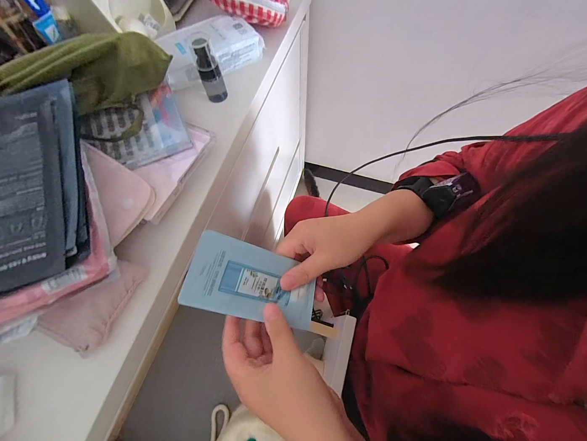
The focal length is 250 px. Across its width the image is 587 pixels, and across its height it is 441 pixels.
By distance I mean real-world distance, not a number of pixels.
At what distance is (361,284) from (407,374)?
180 millimetres

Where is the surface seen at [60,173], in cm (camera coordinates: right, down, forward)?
(-23.5, -4.8, 25.3)

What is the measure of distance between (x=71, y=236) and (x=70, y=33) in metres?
0.37

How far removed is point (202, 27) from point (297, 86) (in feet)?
1.33

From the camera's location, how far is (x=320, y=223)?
0.925ft

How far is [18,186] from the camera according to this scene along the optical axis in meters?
0.24

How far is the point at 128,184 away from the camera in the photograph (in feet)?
0.99

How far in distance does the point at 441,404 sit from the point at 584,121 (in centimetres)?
27.1

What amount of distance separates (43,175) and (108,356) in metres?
0.20

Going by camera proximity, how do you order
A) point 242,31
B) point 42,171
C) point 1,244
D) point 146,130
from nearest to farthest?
1. point 1,244
2. point 42,171
3. point 146,130
4. point 242,31

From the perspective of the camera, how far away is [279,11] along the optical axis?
44.0cm

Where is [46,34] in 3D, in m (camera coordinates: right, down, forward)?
(-0.352, -0.264, 0.356)

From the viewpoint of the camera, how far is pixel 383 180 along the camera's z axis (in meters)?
1.08

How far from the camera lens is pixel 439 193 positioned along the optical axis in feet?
0.93

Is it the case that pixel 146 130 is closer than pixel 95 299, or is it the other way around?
pixel 95 299

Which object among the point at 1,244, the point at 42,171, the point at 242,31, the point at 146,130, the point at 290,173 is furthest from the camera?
the point at 290,173

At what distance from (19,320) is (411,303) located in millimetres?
412

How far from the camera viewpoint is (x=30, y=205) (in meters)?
0.24

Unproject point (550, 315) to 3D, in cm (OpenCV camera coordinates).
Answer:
(18.6, 6.9, 18.1)

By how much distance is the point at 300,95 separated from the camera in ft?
2.68

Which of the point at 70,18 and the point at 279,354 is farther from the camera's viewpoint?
the point at 70,18

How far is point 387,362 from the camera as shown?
0.30 meters
